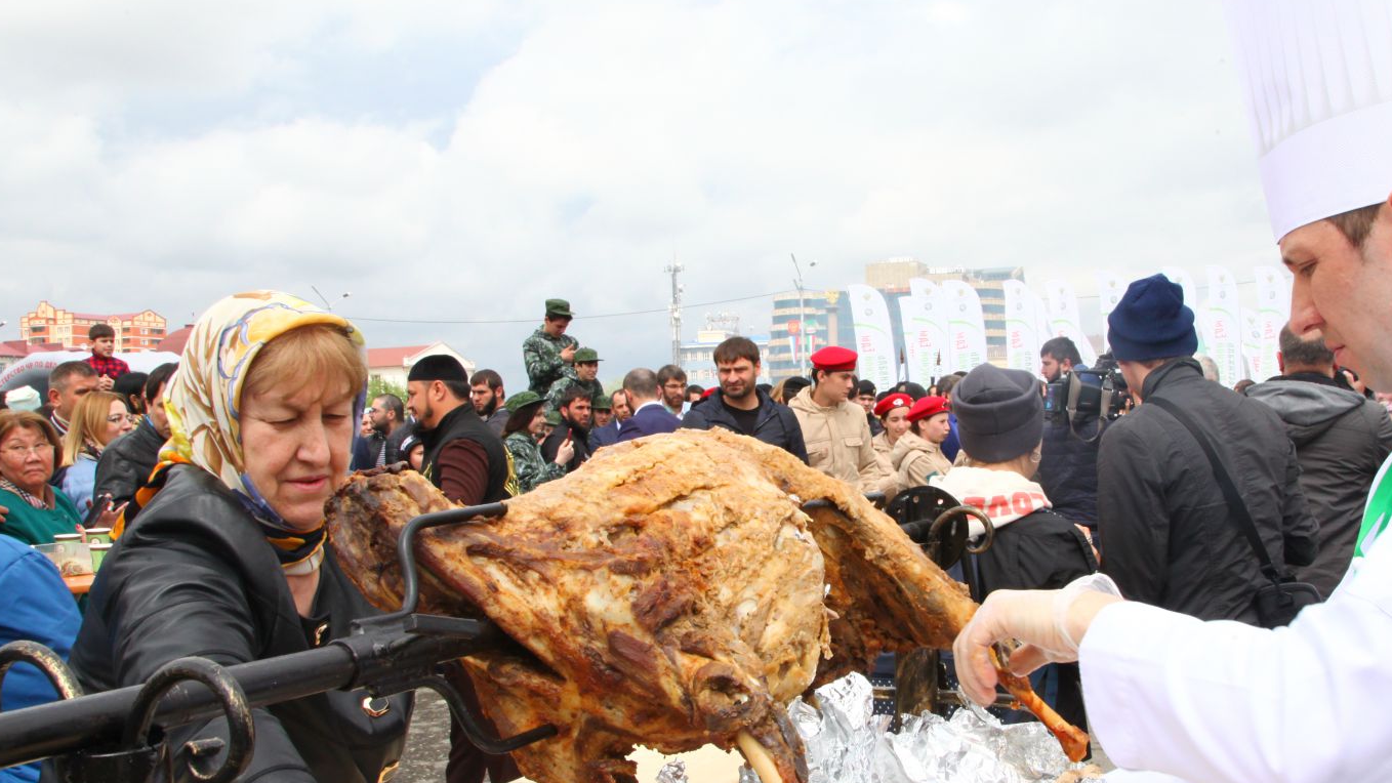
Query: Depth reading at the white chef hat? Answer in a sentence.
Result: It's roughly 4.1 feet from the lens.
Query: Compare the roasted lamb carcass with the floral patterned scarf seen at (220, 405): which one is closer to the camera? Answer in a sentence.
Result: The roasted lamb carcass sits closer.
